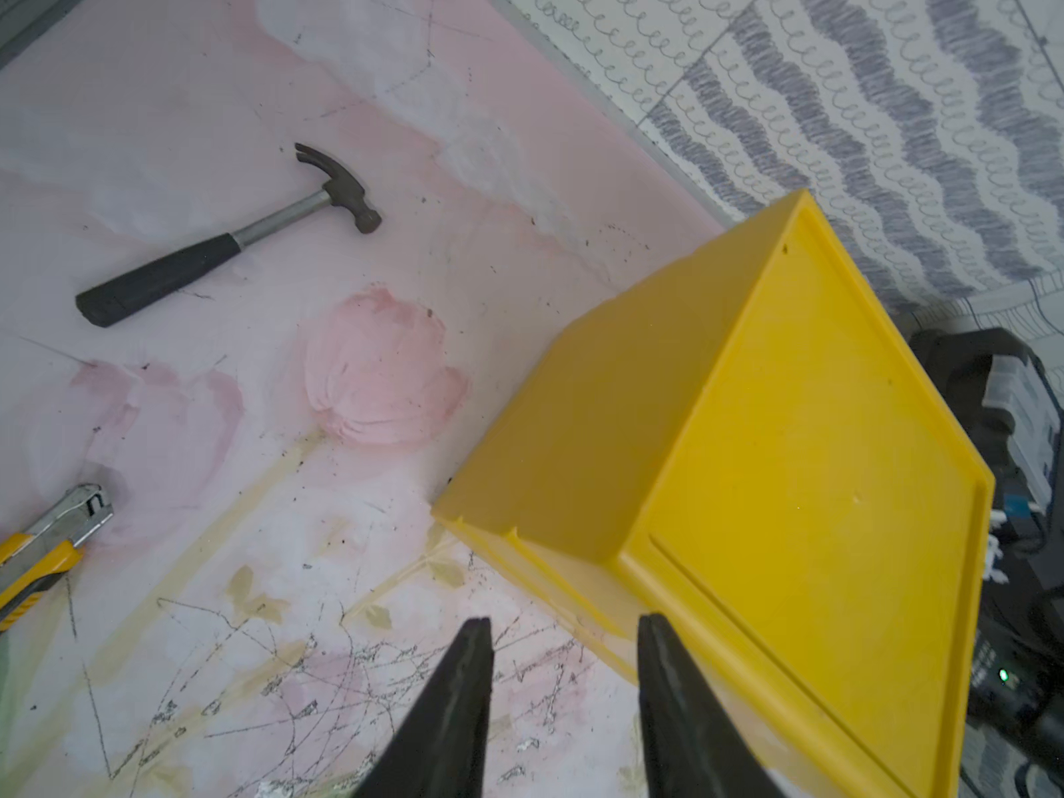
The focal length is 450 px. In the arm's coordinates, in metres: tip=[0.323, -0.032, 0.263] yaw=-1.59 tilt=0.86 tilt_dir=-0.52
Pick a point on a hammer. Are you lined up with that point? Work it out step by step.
Hammer: pixel (235, 241)
Going straight down, the gripper lands at: (388, 556)
Gap right in the image ~ -0.111 m
Gap up in the image ~ 0.183 m
Image right, in the arm's axes = (cos(yaw), sin(yaw)) = (cos(-1.59), sin(-1.59)) = (-0.019, -1.000)
Image up, in the arm's axes = (-sin(yaw), cos(yaw)) = (1.000, -0.019)
Move = gap right * image right + gap up * image up = -0.111 * (-0.019, -1.000) + 0.183 * (1.000, -0.019) = (0.185, 0.108) m
Target = tip + move = (0.323, -0.032) + (0.185, 0.108) = (0.508, 0.076) m
Length of the move = sqrt(0.185**2 + 0.108**2) = 0.214 m
Lined up (within 0.02 m)? 0.214 >= 0.02, so no
